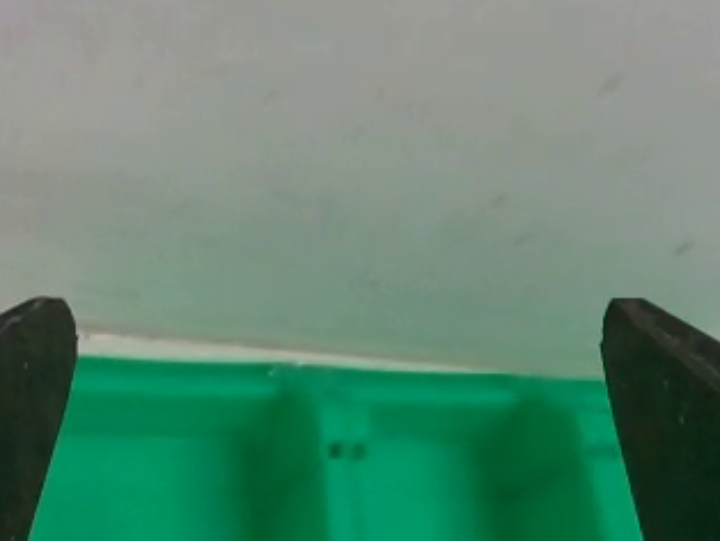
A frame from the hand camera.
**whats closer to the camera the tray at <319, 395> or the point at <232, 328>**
tray at <319, 395>

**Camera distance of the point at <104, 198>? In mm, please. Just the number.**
335

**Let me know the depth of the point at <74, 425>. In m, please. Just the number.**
0.365

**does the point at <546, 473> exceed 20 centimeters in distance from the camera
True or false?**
True

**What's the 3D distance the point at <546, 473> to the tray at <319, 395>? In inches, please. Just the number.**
4.9

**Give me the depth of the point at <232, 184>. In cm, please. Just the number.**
33.5

